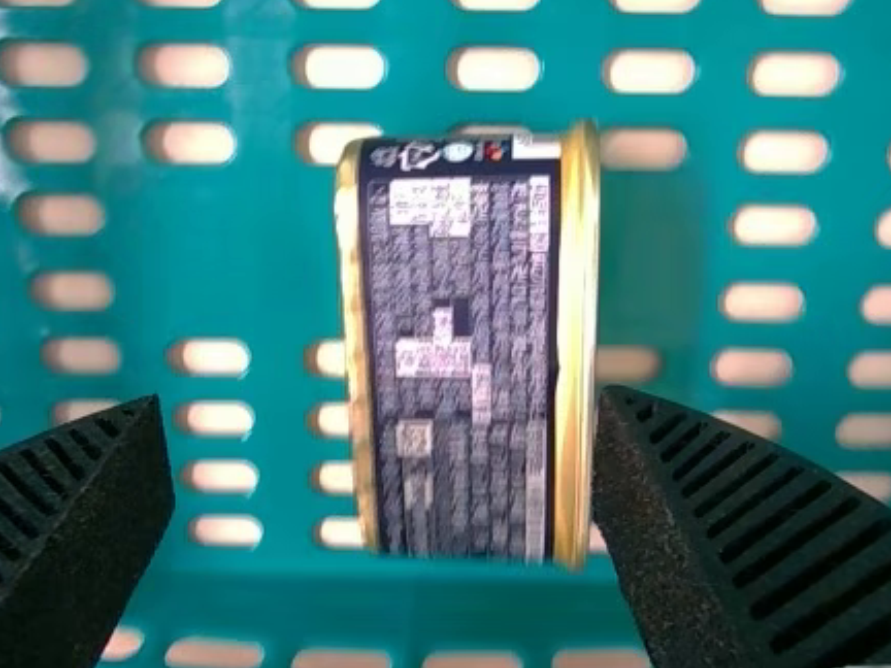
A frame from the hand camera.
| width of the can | 5 centimeters |
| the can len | 9 centimeters |
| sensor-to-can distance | 16 centimeters |
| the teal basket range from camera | 21 centimeters |
